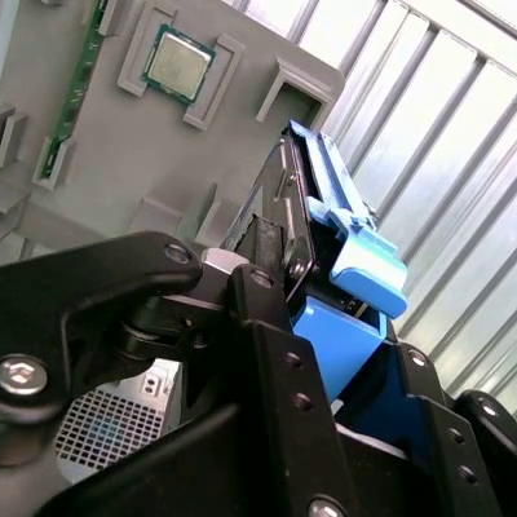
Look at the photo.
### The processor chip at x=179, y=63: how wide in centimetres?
About 3.5 centimeters

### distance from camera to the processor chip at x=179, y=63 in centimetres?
About 32.5 centimeters

